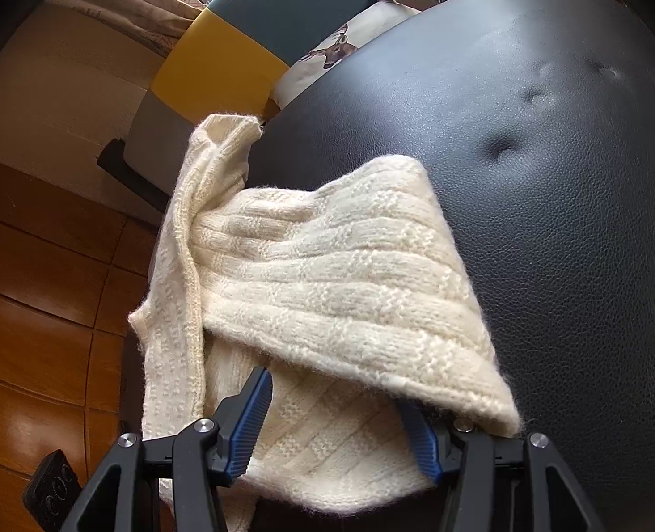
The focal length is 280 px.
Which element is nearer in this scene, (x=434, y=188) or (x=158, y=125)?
(x=434, y=188)

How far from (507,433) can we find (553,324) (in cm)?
5.2

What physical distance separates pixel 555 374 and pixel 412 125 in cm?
18.8

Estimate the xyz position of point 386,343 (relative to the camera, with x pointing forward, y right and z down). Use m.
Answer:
(0.082, 0.019, 0.024)

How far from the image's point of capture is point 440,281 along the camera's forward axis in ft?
0.291

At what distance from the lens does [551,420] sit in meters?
0.067

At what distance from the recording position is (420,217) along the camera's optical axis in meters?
0.104

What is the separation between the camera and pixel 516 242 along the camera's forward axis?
107 millimetres

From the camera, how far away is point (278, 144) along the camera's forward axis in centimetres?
34.4

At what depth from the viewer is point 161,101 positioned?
760mm

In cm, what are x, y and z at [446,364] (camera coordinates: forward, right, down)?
(6.9, 3.4, 2.7)

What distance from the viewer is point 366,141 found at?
213 millimetres

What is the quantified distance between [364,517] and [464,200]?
18.1 cm

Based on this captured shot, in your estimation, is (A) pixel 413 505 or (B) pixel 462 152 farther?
(B) pixel 462 152

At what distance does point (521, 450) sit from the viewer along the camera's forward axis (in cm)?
5.1

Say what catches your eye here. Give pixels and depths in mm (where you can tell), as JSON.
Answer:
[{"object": "cream knit sweater", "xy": [338, 293], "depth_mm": 106}, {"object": "black padded seat", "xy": [562, 208]}]

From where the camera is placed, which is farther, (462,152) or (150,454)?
(462,152)

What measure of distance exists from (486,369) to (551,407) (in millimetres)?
46
